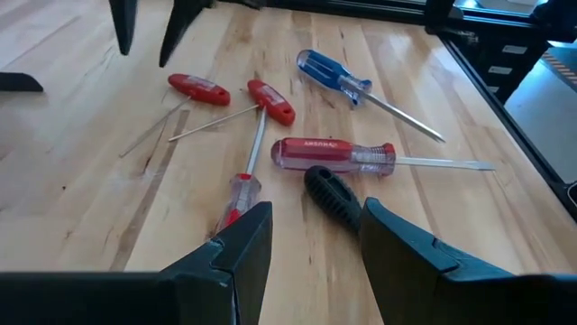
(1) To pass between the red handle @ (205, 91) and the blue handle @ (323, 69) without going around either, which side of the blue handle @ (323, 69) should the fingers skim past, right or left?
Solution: Left.
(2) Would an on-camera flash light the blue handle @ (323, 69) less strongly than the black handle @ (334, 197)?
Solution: Yes.
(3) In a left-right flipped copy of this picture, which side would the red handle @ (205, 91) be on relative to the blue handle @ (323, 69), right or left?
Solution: Right.
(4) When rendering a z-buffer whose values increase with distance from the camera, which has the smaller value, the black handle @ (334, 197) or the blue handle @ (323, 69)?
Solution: The black handle.
